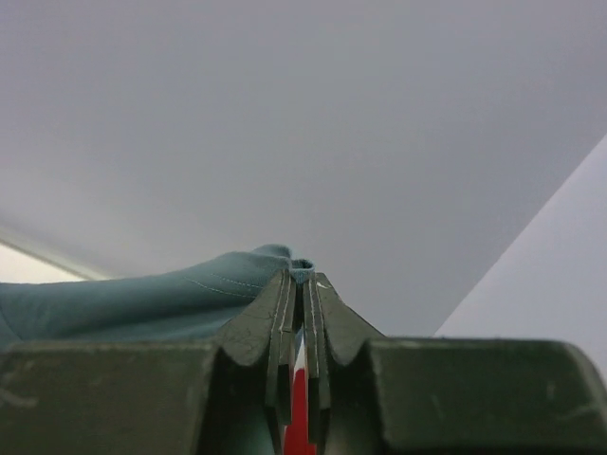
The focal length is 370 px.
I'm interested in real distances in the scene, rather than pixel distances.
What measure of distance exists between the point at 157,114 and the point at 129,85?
0.202 ft

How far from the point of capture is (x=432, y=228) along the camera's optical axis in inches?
25.14

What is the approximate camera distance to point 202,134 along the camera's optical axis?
628 millimetres

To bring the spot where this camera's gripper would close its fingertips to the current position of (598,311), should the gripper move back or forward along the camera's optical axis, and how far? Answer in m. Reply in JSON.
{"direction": "forward", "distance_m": 0.284}

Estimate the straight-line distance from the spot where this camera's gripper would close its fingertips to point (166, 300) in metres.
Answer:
0.05

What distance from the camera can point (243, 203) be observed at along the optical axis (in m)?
0.68

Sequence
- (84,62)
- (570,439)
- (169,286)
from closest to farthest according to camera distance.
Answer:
(570,439) → (169,286) → (84,62)

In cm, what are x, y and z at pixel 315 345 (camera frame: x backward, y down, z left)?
(-8.2, 2.6, -0.3)

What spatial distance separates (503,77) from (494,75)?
12 millimetres

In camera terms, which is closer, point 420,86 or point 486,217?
point 420,86

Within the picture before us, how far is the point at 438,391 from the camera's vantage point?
30 mm

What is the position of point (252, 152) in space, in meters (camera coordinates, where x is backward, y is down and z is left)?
(-0.627, -0.124, 0.082)

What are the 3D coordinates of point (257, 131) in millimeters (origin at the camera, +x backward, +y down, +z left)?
(-606, -154, 71)

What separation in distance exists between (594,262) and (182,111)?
63.1 cm

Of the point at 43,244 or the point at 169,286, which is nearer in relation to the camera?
the point at 169,286

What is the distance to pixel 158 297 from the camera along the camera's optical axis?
154 millimetres

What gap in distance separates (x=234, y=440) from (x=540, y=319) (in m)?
0.59

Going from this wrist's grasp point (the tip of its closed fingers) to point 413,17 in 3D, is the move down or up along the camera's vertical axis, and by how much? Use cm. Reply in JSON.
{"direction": "up", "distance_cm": 29.7}

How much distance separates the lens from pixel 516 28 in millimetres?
481

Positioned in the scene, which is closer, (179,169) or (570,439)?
(570,439)

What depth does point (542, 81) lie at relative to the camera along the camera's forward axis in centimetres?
50.3

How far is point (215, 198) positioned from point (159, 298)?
55.1 cm

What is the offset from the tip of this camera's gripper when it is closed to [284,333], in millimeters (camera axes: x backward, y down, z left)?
(65, 5, 1)

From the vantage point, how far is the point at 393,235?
25.92 inches

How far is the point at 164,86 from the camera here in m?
0.60

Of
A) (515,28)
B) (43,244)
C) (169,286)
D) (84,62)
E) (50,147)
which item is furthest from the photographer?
(43,244)
